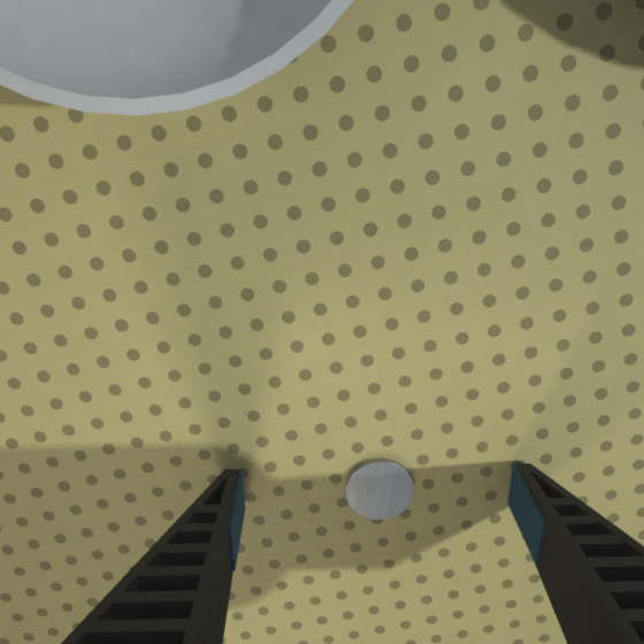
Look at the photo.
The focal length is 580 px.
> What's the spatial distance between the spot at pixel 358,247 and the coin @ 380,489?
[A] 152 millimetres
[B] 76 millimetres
[B]
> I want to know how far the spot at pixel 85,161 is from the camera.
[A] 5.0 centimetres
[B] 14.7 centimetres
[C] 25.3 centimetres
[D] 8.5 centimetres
[B]
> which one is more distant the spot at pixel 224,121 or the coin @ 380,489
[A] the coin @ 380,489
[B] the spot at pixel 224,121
[A]
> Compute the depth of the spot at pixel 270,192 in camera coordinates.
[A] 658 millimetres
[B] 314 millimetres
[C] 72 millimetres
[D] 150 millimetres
[D]
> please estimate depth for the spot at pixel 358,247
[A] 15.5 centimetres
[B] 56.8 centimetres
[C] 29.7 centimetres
[A]
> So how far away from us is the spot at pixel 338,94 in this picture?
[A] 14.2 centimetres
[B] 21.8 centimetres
[A]
